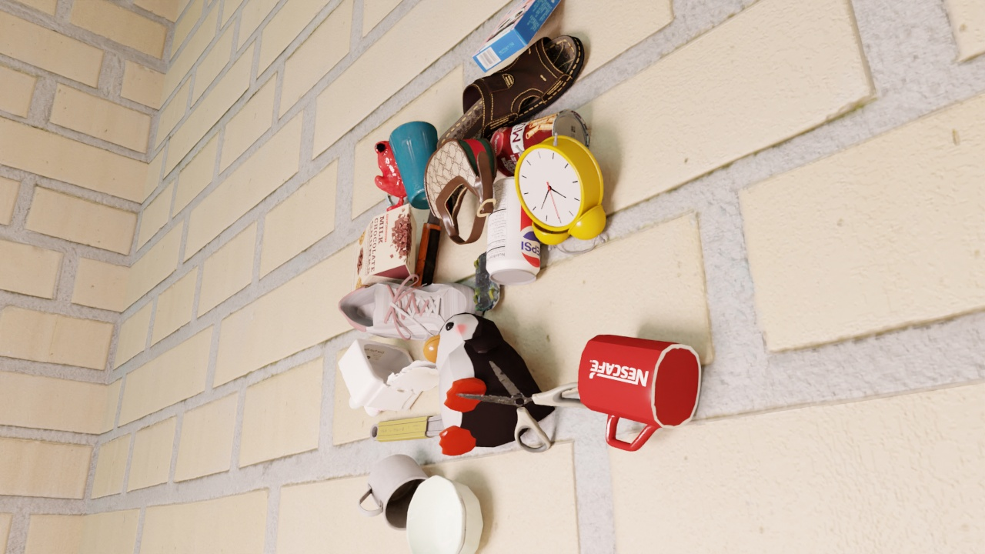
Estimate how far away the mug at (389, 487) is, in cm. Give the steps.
Opposite edges: (403, 454), (375, 515)
True size across the line of sight ≈ 9.3 cm
Size in the image = sqrt((403 - 375)^2 + (515 - 454)^2) = 67 px
Focal length ≈ 710 px
Depth = focal length * true size / size in the image = 710 * 9.3 / 67 = 98.6 cm
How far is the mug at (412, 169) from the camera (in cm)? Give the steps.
Opposite edges: (425, 121), (414, 207)
True size across the line of sight ≈ 13.4 cm
Size in the image = sqrt((425 - 414)^2 + (207 - 121)^2) = 87 px
Depth = focal length * true size / size in the image = 710 * 13.4 / 87 = 109.4 cm
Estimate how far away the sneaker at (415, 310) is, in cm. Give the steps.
Opposite edges: (339, 309), (475, 309)
True size across the line of sight ≈ 20.0 cm
Size in the image = 475 - 339 = 136 px
Depth = focal length * true size / size in the image = 710 * 20.0 / 136 = 104.4 cm
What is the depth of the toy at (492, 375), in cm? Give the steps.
Opposite edges: (465, 313), (465, 453)
True size across the line of sight ≈ 17.9 cm
Size in the image = 453 - 313 = 140 px
Depth = focal length * true size / size in the image = 710 * 17.9 / 140 = 90.8 cm
